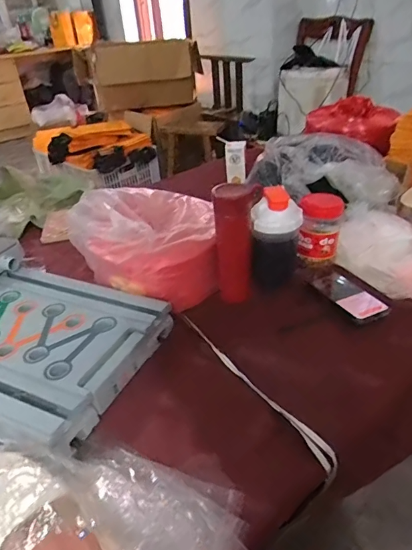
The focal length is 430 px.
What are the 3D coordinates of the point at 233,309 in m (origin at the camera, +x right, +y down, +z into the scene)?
(0.052, 0.066, 0.818)

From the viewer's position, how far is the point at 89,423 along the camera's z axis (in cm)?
60.3

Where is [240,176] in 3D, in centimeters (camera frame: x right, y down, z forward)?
(10.8, -31.0, 134.1)

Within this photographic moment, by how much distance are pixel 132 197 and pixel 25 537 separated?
60.2 cm

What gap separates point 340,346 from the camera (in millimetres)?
712

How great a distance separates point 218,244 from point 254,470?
0.406m

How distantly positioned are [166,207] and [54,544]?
25.25 inches

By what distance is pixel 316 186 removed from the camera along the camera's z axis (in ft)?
3.728

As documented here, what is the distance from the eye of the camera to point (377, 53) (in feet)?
8.203

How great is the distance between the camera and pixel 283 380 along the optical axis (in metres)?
0.770

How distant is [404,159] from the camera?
53.67 inches

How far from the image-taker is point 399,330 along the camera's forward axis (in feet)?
2.332

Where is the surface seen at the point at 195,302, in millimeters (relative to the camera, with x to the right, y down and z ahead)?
(-20, 53, 832)

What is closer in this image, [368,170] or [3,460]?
[3,460]

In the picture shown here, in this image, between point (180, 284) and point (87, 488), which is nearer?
point (87, 488)

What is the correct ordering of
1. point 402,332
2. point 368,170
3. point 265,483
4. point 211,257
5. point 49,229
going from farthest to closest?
1. point 49,229
2. point 368,170
3. point 211,257
4. point 402,332
5. point 265,483

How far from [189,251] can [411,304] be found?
1.419 ft

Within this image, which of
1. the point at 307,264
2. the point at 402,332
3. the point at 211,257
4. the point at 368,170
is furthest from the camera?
the point at 368,170

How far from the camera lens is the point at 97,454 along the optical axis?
575 millimetres

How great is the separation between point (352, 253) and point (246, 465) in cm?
58.4

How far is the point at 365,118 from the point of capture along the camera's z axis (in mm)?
1579

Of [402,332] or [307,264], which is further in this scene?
[307,264]

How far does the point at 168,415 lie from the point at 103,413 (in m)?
0.097
